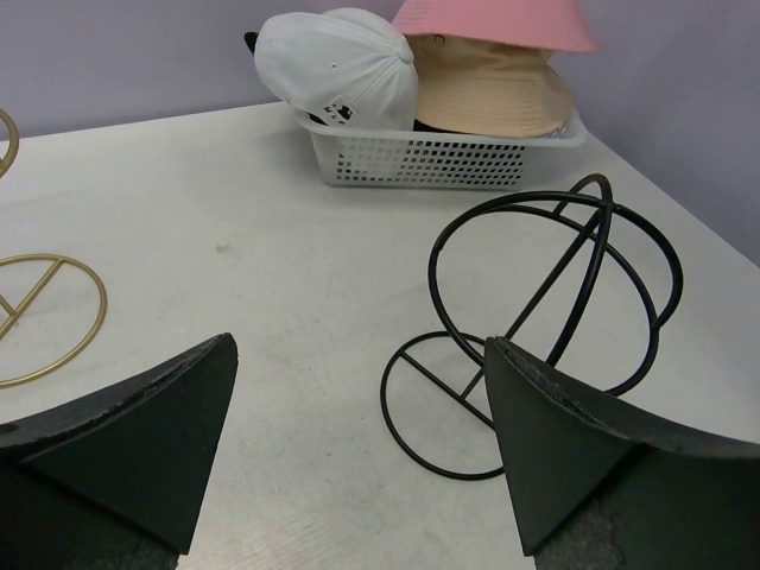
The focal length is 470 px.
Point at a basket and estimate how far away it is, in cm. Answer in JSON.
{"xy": [354, 157], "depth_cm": 53.3}
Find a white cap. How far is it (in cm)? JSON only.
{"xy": [339, 64], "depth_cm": 44.6}
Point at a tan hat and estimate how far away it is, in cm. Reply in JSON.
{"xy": [481, 88], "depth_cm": 51.0}
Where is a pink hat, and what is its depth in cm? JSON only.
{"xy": [548, 24], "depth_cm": 46.2}
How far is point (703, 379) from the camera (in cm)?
48.1
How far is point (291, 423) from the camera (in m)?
0.39
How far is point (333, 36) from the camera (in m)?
0.45
